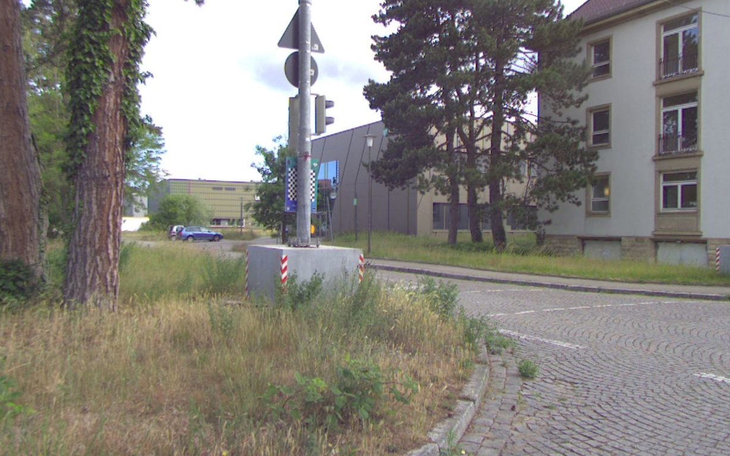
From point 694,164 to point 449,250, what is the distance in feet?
38.2

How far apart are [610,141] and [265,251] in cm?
2729

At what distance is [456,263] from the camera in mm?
21686

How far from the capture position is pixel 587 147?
3310 centimetres

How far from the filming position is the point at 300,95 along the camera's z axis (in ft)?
30.9

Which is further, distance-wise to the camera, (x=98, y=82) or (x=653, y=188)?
(x=653, y=188)

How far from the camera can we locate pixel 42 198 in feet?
25.7

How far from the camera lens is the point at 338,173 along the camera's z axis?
5666 cm

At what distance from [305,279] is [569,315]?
16.1ft

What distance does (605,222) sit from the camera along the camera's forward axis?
1266 inches

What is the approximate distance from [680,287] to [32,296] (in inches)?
583

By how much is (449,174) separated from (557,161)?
938cm

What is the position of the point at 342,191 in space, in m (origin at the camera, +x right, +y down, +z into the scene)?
(-2.19, -3.29, 56.21)

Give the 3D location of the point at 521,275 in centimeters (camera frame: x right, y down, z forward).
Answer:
(465, 138, 1828)

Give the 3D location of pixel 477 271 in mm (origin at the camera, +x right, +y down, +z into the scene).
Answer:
(3627, 1346, 19637)

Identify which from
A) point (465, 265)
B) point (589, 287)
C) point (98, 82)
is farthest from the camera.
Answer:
point (465, 265)

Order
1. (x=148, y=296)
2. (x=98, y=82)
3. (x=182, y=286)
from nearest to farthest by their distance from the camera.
(x=98, y=82)
(x=148, y=296)
(x=182, y=286)

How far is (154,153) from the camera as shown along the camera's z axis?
35.9m

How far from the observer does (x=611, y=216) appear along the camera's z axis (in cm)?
3189

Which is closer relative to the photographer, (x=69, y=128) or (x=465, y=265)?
(x=69, y=128)

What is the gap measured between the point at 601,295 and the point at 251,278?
8254 millimetres

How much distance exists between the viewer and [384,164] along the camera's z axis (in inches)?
1298

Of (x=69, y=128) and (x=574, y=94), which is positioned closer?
(x=69, y=128)
